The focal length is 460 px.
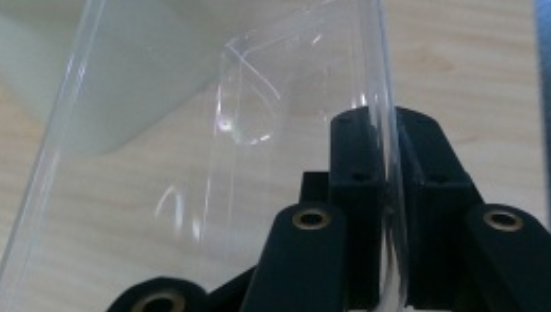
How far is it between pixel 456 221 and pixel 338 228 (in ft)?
0.069

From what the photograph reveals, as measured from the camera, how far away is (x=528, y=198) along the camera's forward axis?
24.9 centimetres

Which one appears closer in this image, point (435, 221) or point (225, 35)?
point (435, 221)

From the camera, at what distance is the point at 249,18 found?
359mm

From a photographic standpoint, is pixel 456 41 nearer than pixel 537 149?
No

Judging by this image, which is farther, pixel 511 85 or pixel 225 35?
pixel 225 35

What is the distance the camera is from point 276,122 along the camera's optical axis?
29.9cm

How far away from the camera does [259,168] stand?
0.918 feet

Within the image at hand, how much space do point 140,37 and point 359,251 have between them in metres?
0.230

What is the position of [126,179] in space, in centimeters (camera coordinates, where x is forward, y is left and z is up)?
(28.4, 8.6, -1.3)

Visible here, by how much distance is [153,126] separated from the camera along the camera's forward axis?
30.5 cm

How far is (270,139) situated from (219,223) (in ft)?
0.205

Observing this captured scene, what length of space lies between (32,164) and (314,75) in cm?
18.3

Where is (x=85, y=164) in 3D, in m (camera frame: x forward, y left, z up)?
(0.292, 0.112, -0.005)

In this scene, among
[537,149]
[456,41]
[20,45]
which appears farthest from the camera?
[456,41]

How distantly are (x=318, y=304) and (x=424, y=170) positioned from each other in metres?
0.033

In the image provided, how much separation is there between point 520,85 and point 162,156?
0.795ft

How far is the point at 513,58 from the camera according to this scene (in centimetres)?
31.4

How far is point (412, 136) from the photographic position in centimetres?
9.1

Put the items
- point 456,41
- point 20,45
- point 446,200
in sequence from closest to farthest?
point 446,200, point 20,45, point 456,41

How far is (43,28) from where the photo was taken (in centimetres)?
23.0

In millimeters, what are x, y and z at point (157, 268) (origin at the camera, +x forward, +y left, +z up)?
(251, 60, -58)

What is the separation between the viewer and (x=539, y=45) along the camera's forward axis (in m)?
1.149
